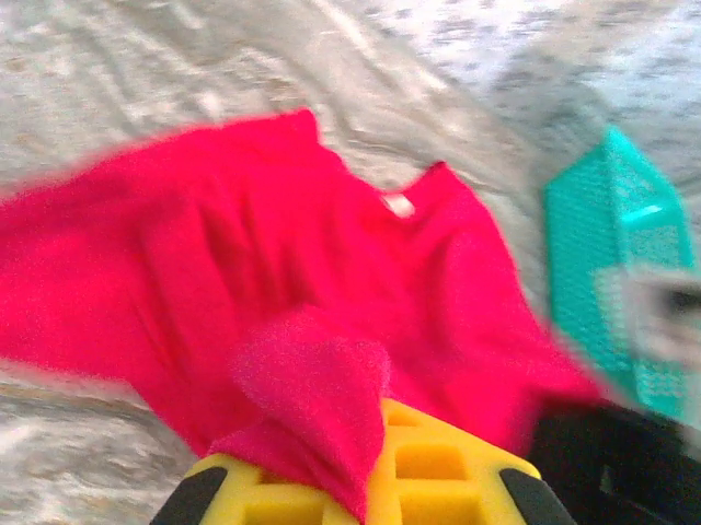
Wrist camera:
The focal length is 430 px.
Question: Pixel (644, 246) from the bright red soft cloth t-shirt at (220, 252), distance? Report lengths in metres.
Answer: Approximately 0.667 metres.

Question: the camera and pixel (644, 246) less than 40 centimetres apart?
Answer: No.

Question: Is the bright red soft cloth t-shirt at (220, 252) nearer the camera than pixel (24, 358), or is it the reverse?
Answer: Pixel (24, 358).

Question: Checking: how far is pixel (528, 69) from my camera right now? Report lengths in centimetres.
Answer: Approximately 52.4 centimetres.

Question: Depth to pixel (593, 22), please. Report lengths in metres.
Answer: Approximately 0.459 metres.

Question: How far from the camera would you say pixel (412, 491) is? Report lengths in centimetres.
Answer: Approximately 5.8 centimetres.

